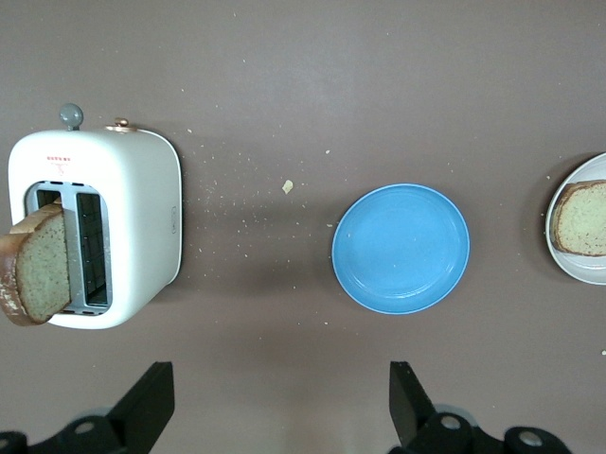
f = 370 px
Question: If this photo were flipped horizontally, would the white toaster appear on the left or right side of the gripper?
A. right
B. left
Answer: A.

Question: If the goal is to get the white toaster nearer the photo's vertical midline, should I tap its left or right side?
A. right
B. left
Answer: B.

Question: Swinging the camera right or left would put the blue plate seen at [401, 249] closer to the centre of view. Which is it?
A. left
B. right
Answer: B.

